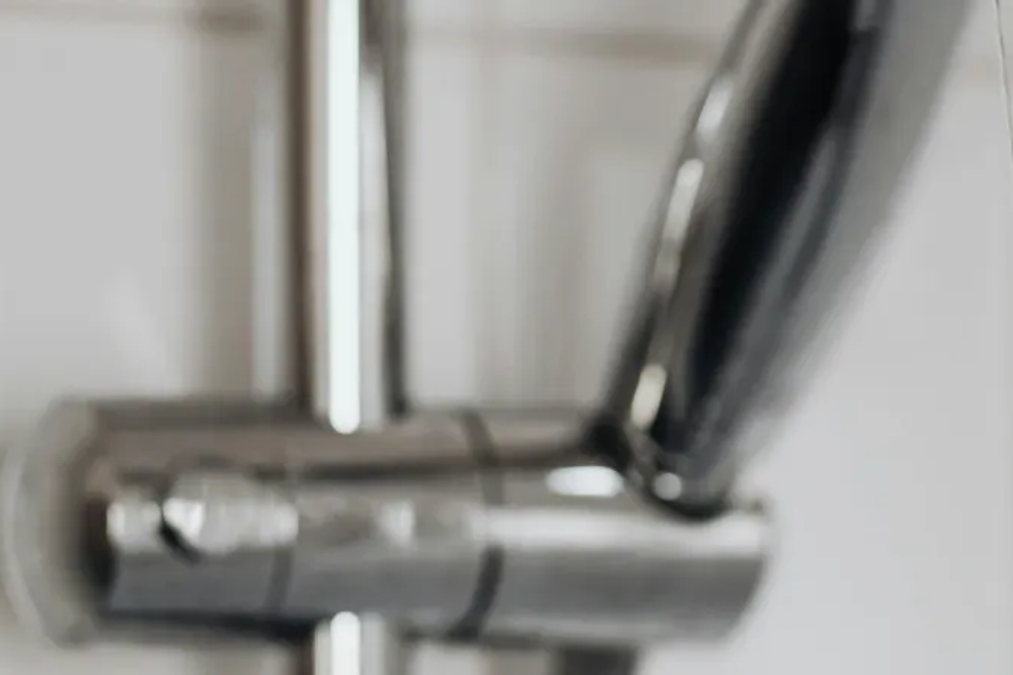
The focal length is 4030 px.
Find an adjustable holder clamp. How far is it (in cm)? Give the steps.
Pixel: (356, 527)
Edge pixels: (8, 504), (763, 556)
Size in pixels = sqrt((763 - 8)^2 + (556 - 504)^2) = 757 px
Actual size: about 8.8 cm
Depth = focal length * actual size / size in pixels = 4030 * 8.8 / 757 = 46.8 cm
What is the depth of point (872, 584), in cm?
53.8
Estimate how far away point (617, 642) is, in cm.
49.1
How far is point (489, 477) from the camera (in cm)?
47.7
